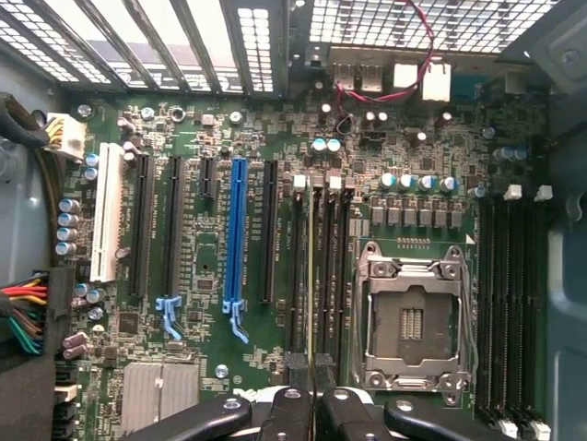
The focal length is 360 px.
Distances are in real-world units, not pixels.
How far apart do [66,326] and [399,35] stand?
264 millimetres

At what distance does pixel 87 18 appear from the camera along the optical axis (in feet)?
0.535

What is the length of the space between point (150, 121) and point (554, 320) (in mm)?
297

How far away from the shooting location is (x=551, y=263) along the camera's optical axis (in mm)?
241

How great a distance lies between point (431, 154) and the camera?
24.5cm

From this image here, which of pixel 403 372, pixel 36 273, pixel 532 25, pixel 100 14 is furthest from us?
pixel 403 372

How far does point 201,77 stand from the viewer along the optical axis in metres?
0.219

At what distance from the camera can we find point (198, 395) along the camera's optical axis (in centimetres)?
22.8

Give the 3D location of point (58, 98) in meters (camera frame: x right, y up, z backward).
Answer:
(-0.154, 0.080, -0.236)

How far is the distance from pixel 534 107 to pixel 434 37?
0.106m

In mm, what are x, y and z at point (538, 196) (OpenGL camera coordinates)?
(156, 15, -230)

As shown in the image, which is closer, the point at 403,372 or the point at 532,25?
the point at 532,25

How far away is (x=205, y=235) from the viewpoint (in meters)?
0.237

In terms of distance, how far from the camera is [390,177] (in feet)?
0.774

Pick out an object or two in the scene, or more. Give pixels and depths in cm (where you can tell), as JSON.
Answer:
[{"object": "empty processor socket", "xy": [409, 317], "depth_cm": 23.5}, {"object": "ram", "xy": [310, 276]}]

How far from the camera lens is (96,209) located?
0.723 feet

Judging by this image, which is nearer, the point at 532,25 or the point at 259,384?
the point at 532,25

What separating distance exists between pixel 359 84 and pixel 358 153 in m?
0.044
